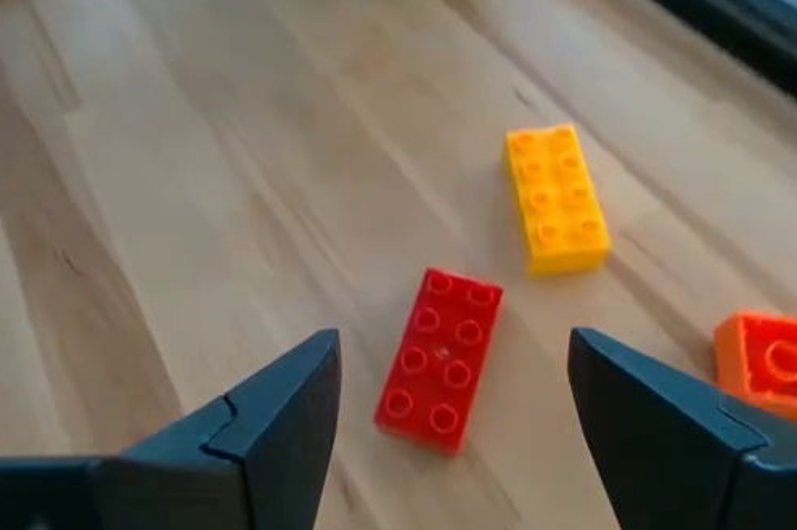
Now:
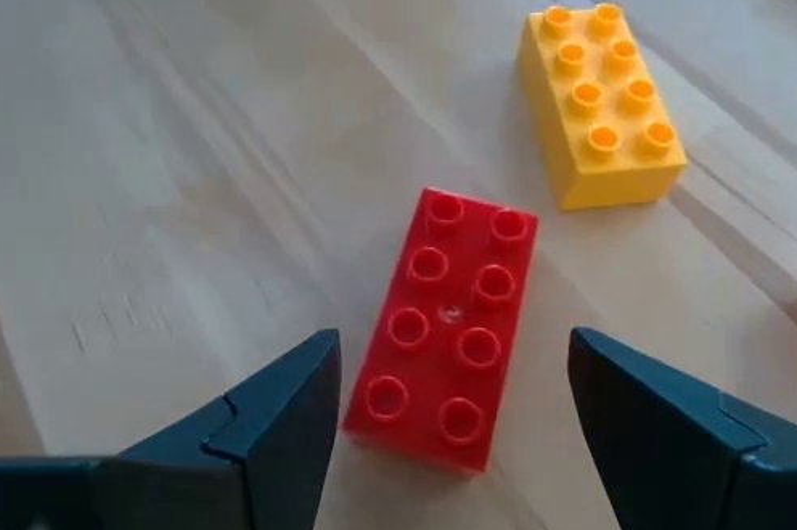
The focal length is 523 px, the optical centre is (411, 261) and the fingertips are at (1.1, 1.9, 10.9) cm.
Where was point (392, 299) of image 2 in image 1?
[404, 342]
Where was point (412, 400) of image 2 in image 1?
[414, 406]
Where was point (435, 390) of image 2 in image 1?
[429, 400]
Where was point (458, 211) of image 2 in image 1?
[448, 285]
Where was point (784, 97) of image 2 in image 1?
[702, 186]
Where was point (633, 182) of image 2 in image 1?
[571, 260]
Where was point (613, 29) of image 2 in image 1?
[565, 146]
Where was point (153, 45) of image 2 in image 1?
[245, 153]
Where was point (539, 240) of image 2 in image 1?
[502, 303]
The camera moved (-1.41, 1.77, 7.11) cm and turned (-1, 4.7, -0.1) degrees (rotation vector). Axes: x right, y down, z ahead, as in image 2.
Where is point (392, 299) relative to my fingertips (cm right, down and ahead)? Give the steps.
In image 1: (404, 342)
Lens distortion: small
Without the rotation = (404, 342) rotated by (1, -4.7, 0.1) degrees = (361, 333)
Parallax in y = 333 - 299 = 34 px
Pixels from centre = 333 - 261 = 72 px
Depth = (focal length * move down - pixels from centre * move ahead) / parallax = (523 * 1.77 - 72 * 7.11) / 34 = (925.71 - 511.92) / 34 = 413.79 / 34 = 12.2 cm
Right of the camera = (x - centre x) * depth / focal length = (392 - 411) * 12.2 / 523 = -0.4 cm
Down from the camera = (y - centre y) * depth / focal length = (299 - 261) * 12.2 / 523 = 0.9 cm
Offset = (right, down, depth) - fingertips = (-0.4, 0.9, 12.2) - (1.1, 1.9, 10.9) = (-1.5, -1.0, 1.3) cm
Would the fingertips close on that exact spot? no
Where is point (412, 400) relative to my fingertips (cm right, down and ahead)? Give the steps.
In image 1: (414, 406)
Lens distortion: small
Without the rotation = (414, 406) rotated by (1, -4.7, 0.1) degrees = (371, 397)
Parallax in x = 371 - 412 = -41 px
Pixels from centre = 371 - 411 = -40 px
Depth = (focal length * move right - pixels from centre * move ahead) / parallax = (523 * (-1.41) - (-40) * 7.11) / (-41) = (-737.43 - (-284.4)) / (-41) = -453.03 / (-41) = 11.0 cm
Right of the camera = (x - centre x) * depth / focal length = (412 - 411) * 11.0 / 523 = 0.0 cm
Down from the camera = (y - centre y) * depth / focal length = (400 - 261) * 11.0 / 523 = 2.9 cm
Offset = (right, down, depth) - fingertips = (0.0, 2.9, 11.0) - (1.1, 1.9, 10.9) = (-1.1, 1.0, 0.1) cm
Would the fingertips close on that exact spot? maybe
